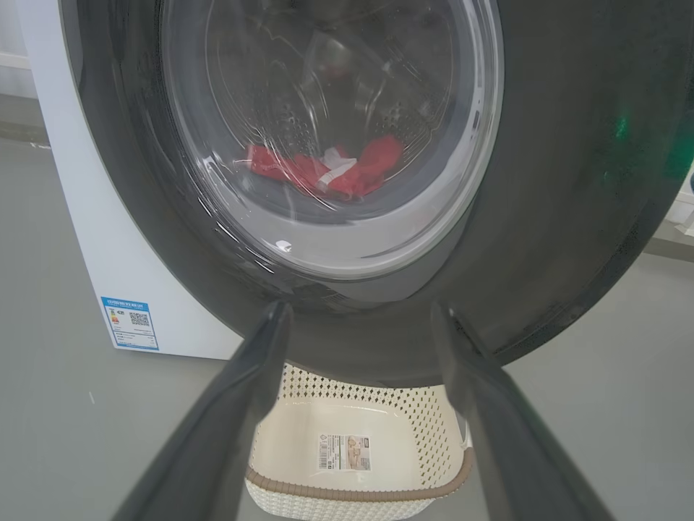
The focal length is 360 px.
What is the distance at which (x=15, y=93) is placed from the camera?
1077 mm

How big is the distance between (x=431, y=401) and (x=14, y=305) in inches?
29.96

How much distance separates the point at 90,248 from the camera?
474mm

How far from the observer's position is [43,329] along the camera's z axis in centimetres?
62.2

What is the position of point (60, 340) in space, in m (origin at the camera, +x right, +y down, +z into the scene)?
(-0.493, 0.138, 0.612)

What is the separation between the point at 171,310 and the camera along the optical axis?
1.791 feet

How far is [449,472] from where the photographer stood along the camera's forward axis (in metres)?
0.440

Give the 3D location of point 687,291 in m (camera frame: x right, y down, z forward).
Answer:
(1.123, 0.103, 1.091)

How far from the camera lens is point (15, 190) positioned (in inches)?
35.41

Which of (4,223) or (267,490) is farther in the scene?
(4,223)

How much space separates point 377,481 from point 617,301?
908 mm

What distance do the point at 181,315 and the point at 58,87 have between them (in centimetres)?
33.0

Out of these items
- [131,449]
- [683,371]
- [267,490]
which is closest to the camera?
[267,490]

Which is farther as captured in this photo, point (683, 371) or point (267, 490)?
point (683, 371)

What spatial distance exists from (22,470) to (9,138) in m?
1.027

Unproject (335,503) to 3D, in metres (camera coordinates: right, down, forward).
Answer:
(-0.011, 0.249, 0.364)

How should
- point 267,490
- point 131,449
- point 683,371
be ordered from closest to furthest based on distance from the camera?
1. point 267,490
2. point 131,449
3. point 683,371

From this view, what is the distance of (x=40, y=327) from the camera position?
62.5cm

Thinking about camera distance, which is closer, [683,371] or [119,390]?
[119,390]

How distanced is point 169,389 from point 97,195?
32.5cm

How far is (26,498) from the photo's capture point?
1.420 feet

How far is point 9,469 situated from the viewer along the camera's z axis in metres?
0.453

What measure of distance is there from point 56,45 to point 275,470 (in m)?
0.562
